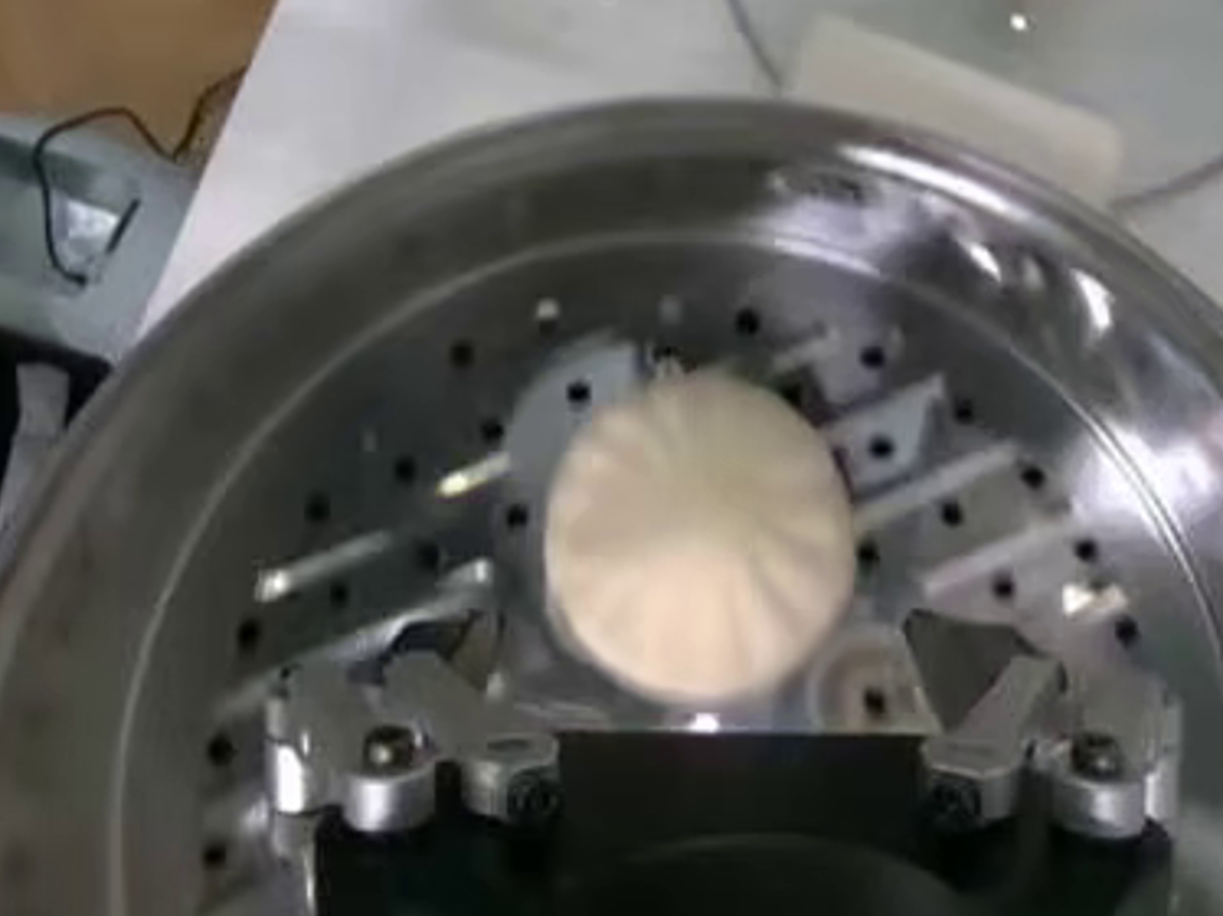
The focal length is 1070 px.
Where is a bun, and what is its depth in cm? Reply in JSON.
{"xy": [694, 534], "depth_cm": 23.8}
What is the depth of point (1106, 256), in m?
0.220
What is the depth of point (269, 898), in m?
0.264
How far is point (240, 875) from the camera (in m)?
0.264
